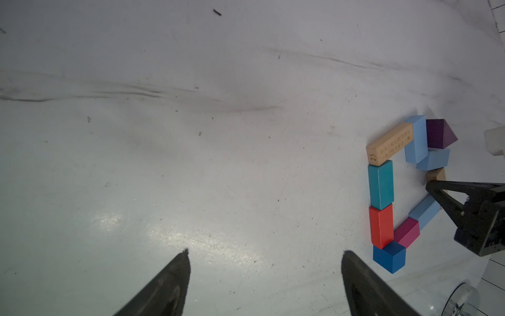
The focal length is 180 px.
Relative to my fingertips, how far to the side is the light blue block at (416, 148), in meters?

0.231 m to the right, approximately.

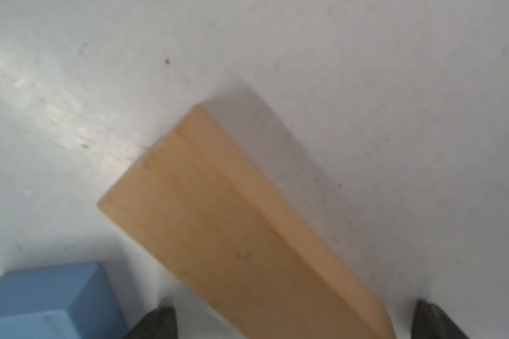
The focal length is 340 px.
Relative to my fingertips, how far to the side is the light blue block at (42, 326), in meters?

0.058 m to the left, approximately.

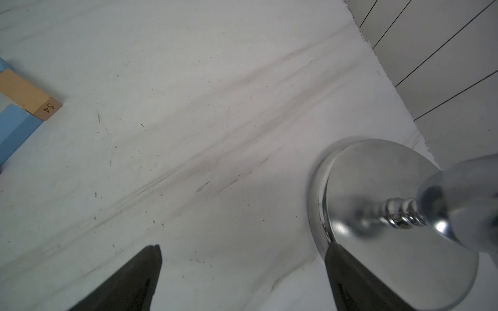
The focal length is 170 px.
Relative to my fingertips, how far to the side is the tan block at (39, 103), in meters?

0.224 m to the left, approximately.

